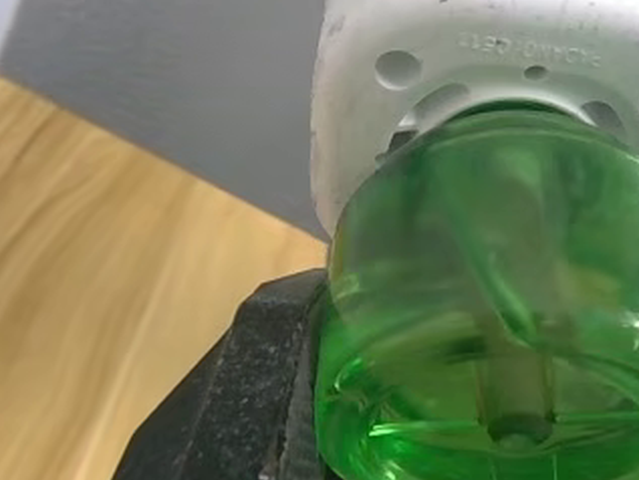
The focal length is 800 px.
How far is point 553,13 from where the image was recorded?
8.6cm

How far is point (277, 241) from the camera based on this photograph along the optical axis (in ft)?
1.956

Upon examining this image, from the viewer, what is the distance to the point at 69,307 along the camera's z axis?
0.443 meters

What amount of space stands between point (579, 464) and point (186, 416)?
0.043 m

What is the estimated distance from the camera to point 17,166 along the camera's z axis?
0.524 metres

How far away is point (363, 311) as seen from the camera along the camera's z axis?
7.9 centimetres

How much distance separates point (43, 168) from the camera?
21.08 inches

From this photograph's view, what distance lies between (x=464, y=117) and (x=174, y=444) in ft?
0.161

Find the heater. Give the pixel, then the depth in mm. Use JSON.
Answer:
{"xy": [508, 5], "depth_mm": 86}

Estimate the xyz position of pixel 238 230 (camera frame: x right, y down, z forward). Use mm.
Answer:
(-56, -7, 587)

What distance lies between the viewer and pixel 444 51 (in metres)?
0.090

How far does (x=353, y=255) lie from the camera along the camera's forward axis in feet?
0.286

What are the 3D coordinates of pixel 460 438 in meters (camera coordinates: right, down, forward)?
(0.015, 0.021, 0.084)

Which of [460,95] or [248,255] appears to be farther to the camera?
[248,255]

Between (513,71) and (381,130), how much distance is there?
0.018 m

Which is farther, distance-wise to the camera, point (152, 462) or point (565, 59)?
point (565, 59)

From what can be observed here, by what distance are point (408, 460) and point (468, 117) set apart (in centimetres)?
3.9

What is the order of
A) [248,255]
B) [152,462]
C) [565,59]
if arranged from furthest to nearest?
[248,255] → [565,59] → [152,462]
